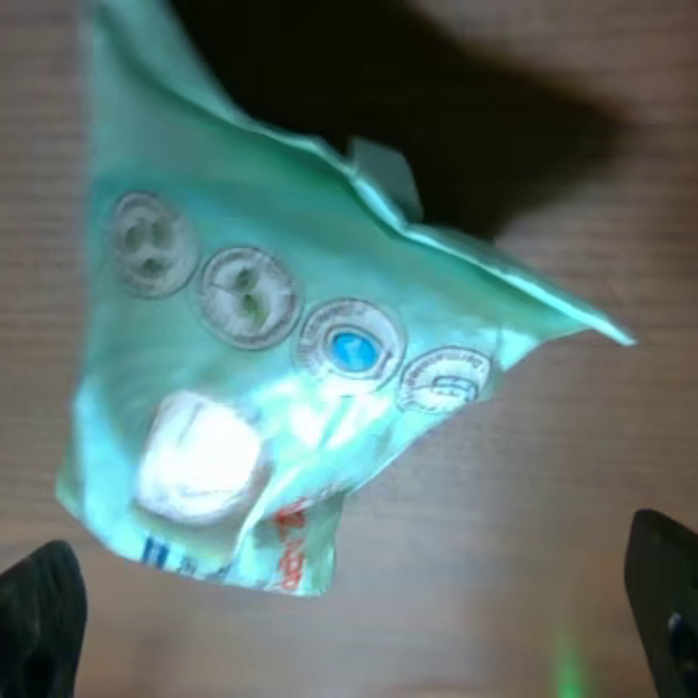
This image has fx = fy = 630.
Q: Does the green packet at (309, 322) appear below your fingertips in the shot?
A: no
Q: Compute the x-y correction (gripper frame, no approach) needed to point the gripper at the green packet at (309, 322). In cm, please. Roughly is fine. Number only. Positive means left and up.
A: 0, 4
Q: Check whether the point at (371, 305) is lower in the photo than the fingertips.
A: no
